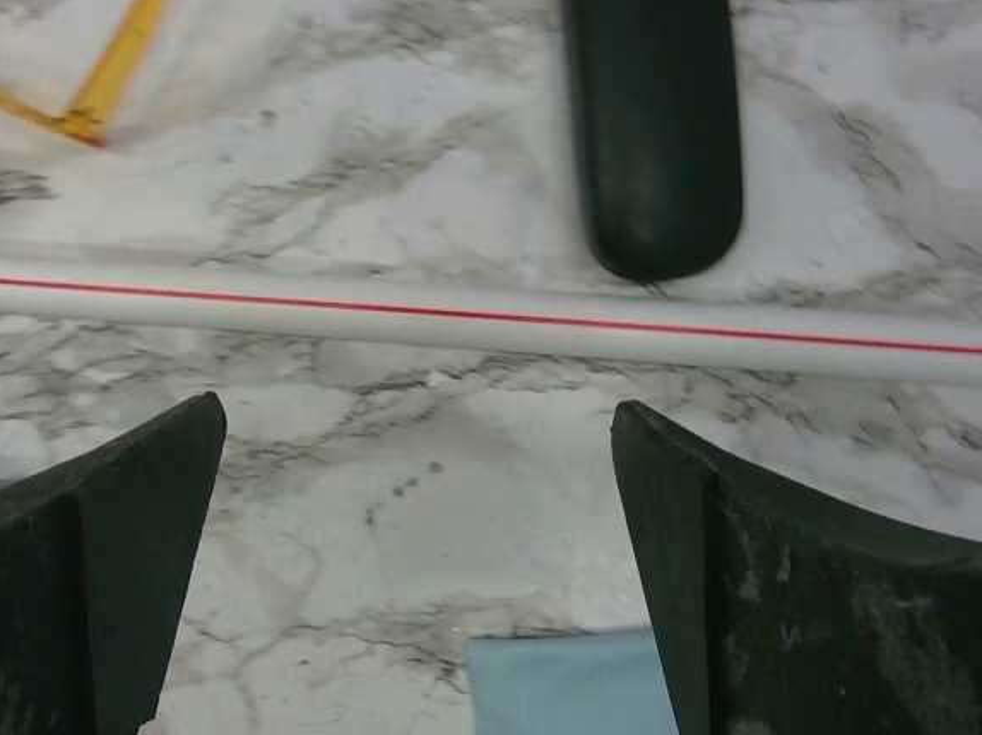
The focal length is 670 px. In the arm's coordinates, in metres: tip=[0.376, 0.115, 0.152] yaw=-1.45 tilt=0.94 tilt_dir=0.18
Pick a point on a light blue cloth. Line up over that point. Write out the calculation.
Light blue cloth: at (572, 686)
Where the gripper would land: (455, 396)
Gap right in the image ≈ 0.046 m
Gap up in the image ≈ -0.120 m
Image right, in the arm's axes = (cos(yaw), sin(yaw)) = (cos(-1.45), sin(-1.45)) = (0.121, -0.993)
Image up, in the arm's axes = (-sin(yaw), cos(yaw)) = (0.993, 0.121)
Move = gap right × image right + gap up × image up = 0.046 × (0.121, -0.993) + (-0.120) × (0.993, 0.121) = (-0.114, -0.060) m
Goal = tip + move = (0.376, 0.115) + (-0.114, -0.060) = (0.262, 0.055) m
Distance to move = √((-0.114)² + (-0.060)²) = 0.129 m
Lined up before moving (within 0.02 m)? 0.129 ≥ 0.02, so no
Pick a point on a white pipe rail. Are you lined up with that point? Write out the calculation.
White pipe rail: at (435, 318)
Where the gripper would land: (455, 396)
Gap right in the image ≈ -0.005 m
Gap up in the image ≈ 0.031 m
Image right, in the arm's axes = (cos(yaw), sin(yaw)) = (cos(-1.45), sin(-1.45)) = (0.121, -0.993)
Image up, in the arm's axes = (-sin(yaw), cos(yaw)) = (0.993, 0.121)
Move = gap right × image right + gap up × image up = -0.005 × (0.121, -0.993) + 0.031 × (0.993, 0.121) = (0.030, 0.009) m
Goal = tip + move = (0.376, 0.115) + (0.030, 0.009) = (0.406, 0.124) m
Distance to move = √(0.030² + 0.009²) = 0.031 m
Lined up (within 0.02 m)? 0.031 ≥ 0.02, so no
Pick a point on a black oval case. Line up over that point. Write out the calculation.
Black oval case: at (652, 84)
Where the gripper would land: (455, 396)
Gap right in the image ≈ 0.077 m
Gap up in the image ≈ 0.114 m
Image right, in the arm's axes = (cos(yaw), sin(yaw)) = (cos(-1.45), sin(-1.45)) = (0.121, -0.993)
Image up, in the arm's axes = (-sin(yaw), cos(yaw)) = (0.993, 0.121)
Move = gap right × image right + gap up × image up = 0.077 × (0.121, -0.993) + 0.114 × (0.993, 0.121) = (0.123, -0.063) m
Goal = tip + move = (0.376, 0.115) + (0.123, -0.063) = (0.499, 0.052) m
Distance to move = √(0.123² + (-0.063)²) = 0.138 m
Lined up before moving (within 0.02 m)? 0.138 ≥ 0.02, so no
